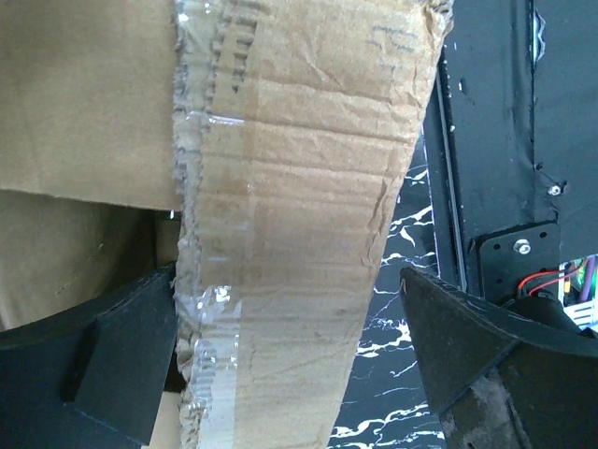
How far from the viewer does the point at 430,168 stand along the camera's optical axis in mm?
302

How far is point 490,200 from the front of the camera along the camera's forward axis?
31.2 centimetres

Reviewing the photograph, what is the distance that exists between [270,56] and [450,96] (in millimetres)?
220

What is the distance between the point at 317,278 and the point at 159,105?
3.08 inches

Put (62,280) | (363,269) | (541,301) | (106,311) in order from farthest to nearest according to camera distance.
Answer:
(541,301) → (62,280) → (363,269) → (106,311)

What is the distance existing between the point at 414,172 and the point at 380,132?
0.206m

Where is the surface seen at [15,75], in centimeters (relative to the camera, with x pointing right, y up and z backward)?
(-8.2, 4.4, -10.4)

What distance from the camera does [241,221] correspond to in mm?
119

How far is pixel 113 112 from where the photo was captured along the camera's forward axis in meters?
0.110

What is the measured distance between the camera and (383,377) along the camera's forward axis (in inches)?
16.57

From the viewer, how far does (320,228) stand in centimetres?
12.5

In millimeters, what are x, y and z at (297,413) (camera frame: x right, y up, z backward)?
(-1, -86, -169)

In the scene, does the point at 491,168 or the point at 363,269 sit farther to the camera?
the point at 491,168

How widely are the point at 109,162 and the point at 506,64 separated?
0.273 metres

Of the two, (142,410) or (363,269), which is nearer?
(142,410)

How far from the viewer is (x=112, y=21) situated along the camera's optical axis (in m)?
0.098

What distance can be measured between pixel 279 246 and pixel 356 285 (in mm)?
36

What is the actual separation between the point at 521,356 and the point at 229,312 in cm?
9.4

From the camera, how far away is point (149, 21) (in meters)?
0.098

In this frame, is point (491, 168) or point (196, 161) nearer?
point (196, 161)

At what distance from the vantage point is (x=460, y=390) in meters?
0.101

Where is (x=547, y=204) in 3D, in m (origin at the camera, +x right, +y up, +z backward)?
(0.213, 0.020, -0.311)

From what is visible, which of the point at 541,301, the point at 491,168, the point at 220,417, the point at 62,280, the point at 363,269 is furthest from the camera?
the point at 541,301
